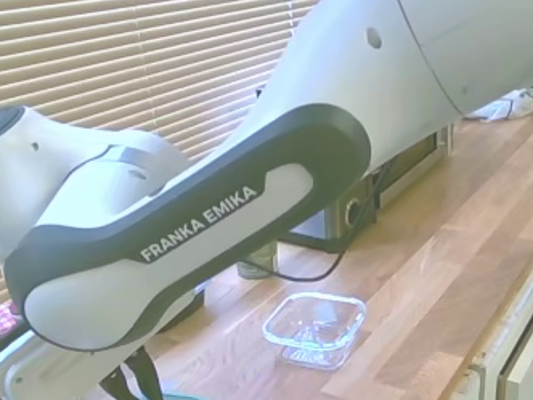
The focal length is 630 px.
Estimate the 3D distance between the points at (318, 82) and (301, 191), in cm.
6.2
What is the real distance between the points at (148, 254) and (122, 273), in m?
0.022
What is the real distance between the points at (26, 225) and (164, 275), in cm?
15.0
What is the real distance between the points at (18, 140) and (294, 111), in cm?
22.2
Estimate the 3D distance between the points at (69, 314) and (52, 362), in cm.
19.0
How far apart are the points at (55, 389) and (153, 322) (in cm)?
20.6
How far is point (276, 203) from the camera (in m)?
0.366
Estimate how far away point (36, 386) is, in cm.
54.4
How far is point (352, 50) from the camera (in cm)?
35.0
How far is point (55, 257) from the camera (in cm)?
38.1
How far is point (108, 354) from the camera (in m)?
0.593
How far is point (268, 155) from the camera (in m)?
0.348
